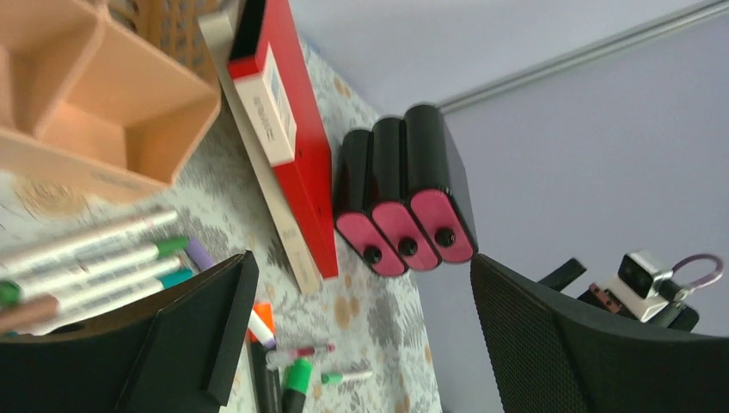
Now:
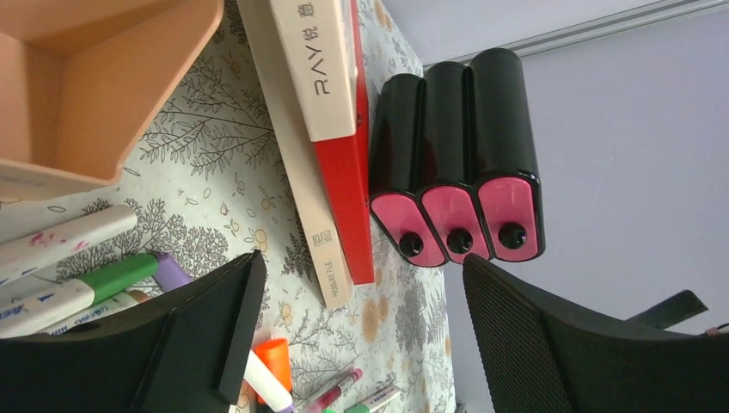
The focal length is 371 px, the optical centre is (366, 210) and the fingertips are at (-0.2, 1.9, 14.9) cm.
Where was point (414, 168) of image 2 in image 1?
[366, 194]
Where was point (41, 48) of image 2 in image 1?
[132, 130]
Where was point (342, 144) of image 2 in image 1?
[288, 166]
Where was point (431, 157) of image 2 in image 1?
[376, 184]
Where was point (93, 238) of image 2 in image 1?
[156, 222]
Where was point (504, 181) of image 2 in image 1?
[426, 193]
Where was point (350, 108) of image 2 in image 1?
[287, 145]
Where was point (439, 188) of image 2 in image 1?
[383, 205]
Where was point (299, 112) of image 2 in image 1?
[263, 151]
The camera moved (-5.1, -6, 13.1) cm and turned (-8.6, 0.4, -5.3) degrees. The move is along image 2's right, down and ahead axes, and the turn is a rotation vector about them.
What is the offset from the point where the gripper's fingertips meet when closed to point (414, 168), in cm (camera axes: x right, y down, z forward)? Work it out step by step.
Match in image 1: (366, 194)
Lens distortion: small
Without the rotation = (366, 194) rotated by (8.6, -0.4, 5.3) degrees = (367, 137)
Shift in x = 367 - 414 = -47 px
Pixels from centre = 367 - 366 = 1 px
Depth = (focal length · move right - pixels from centre · move ahead) / shift = (371 · (-5.1) - 1 · 13.1) / (-47) = (-1892.1 - 13.1) / (-47) = -1905.2 / (-47) = 40.5 cm
Right of the camera = (x - centre x) · depth / focal length = (414 - 366) · 40.5 / 371 = 5.2 cm
Down from the camera = (y - centre y) · depth / focal length = (168 - 210) · 40.5 / 371 = -4.6 cm
From the fingertips = (right, down, depth) - fingertips = (5.2, -4.6, 40.5) - (-0.2, 1.9, 14.9) = (5.4, -6.5, 25.6) cm
Between the fingers? no
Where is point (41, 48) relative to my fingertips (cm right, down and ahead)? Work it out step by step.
Match in image 1: (132, 130)
Lens distortion: small
Without the rotation = (132, 130) rotated by (8.6, -0.4, 5.3) degrees = (128, 46)
Shift in x = 128 - 41 = 87 px
Pixels from centre = 128 - 366 = -238 px
Depth = (focal length · move right - pixels from centre · move ahead) / shift = (371 · (-5.1) - (-238) · 13.1) / 87 = (-1892.1 - (-3117.8)) / 87 = 1225.7 / 87 = 14.1 cm
Right of the camera ≈ -12.5 cm
Down from the camera ≈ -6.2 cm
From the fingertips = (right, down, depth) - fingertips = (-12.5, -6.2, 14.1) - (-0.2, 1.9, 14.9) = (-12.3, -8.1, -0.8) cm
Between the fingers? no
